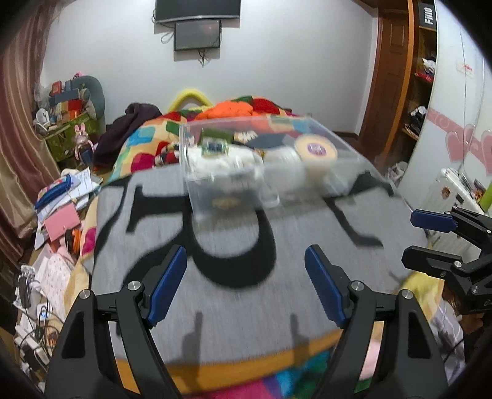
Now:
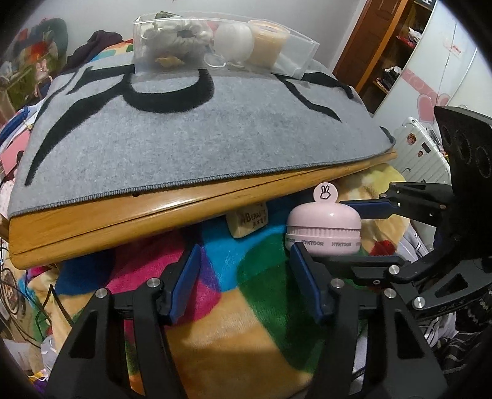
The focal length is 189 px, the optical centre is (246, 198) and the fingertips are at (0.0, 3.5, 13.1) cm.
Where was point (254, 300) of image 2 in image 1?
out of view
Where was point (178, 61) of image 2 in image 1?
[234, 202]
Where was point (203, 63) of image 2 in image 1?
[259, 202]
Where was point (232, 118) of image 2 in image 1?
[296, 288]
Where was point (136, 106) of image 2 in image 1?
[210, 277]
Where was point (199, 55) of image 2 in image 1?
[254, 190]
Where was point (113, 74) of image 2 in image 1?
[169, 208]
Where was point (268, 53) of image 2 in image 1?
[318, 178]
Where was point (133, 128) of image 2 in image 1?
[215, 304]
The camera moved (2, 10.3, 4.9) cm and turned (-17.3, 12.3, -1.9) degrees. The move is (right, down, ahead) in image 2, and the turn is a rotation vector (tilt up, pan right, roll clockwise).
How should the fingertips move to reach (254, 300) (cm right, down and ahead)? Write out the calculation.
In image 1: out of view, so can't triangulate
Estimated depth ≈ 11.1 cm
Right of the camera ≈ 0.5 cm
Down from the camera ≈ 6.7 cm
From the fingertips = (right, down, depth) - fingertips = (0.5, 6.7, 11.1) - (0.0, 3.5, 13.1) = (0.5, 3.2, -2.0) cm
Would the fingertips close on that exact spot? no
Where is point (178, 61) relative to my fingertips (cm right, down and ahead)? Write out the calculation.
In image 1: (234, 202)
Lens distortion: too large to triangulate
Estimated depth ≈ 17.4 cm
Right of the camera ≈ -8.2 cm
Down from the camera ≈ -16.6 cm
From the fingertips = (right, down, depth) - fingertips = (-8.2, -16.6, 17.4) - (0.0, 3.5, 13.1) = (-8.2, -20.1, 4.3) cm
Would the fingertips close on that exact spot? no
